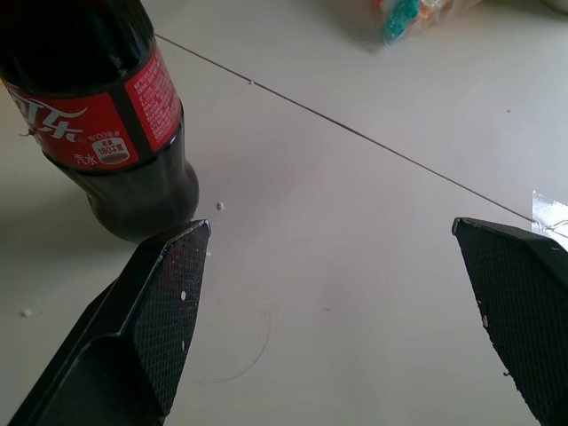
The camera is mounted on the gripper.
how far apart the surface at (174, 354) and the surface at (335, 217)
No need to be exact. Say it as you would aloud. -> Fifteen centimetres.
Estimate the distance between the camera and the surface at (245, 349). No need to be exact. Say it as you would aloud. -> Seventeen centimetres.
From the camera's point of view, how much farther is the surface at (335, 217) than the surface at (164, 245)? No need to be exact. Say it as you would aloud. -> Fourteen centimetres.
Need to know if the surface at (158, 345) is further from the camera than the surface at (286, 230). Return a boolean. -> False
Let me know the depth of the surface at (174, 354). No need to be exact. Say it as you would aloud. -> Seven centimetres.
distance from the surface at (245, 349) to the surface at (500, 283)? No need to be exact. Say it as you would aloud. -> Twelve centimetres.
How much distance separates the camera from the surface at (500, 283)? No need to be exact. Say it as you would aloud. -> Eight centimetres.
